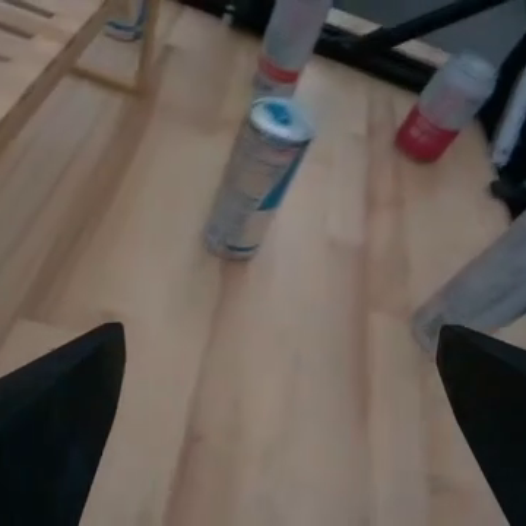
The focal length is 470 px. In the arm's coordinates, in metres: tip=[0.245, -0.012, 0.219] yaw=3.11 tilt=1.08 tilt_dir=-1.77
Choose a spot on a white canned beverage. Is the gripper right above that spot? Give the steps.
White canned beverage: at (276, 130)
Spot straight below the gripper: below the picture
Gap right in the picture ≈ 0.036 m
Gap up in the picture ≈ 0.221 m
Picture right, in the arm's axes = (cos(yaw), sin(yaw)) = (cos(3.11), sin(3.11)) = (-1.000, 0.032)
Picture up, in the arm's axes = (-sin(yaw), cos(yaw)) = (-0.032, -1.000)
Move = gap right * picture right + gap up * picture up = 0.036 * (-1.000, 0.032) + 0.221 * (-0.032, -1.000) = (-0.043, -0.220) m
New position = tip + move = (0.245, -0.012) + (-0.043, -0.220) = (0.202, -0.232) m
Distance to move = sqrt((-0.043)^2 + (-0.220)^2) = 0.224 m
Lined up (within 0.02 m)? 0.224 >= 0.02, so no
